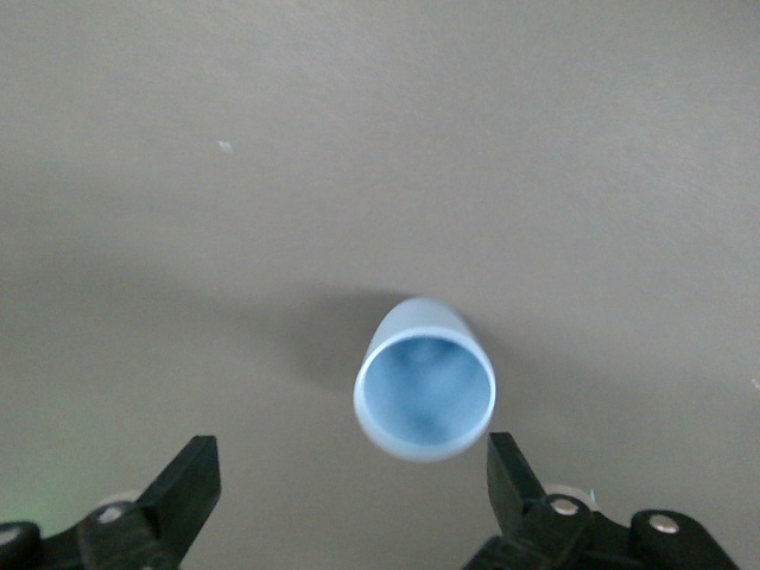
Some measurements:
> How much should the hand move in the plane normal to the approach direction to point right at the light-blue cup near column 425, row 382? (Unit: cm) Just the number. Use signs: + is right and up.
(4.1, -2.1)
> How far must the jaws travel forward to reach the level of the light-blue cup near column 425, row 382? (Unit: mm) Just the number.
171
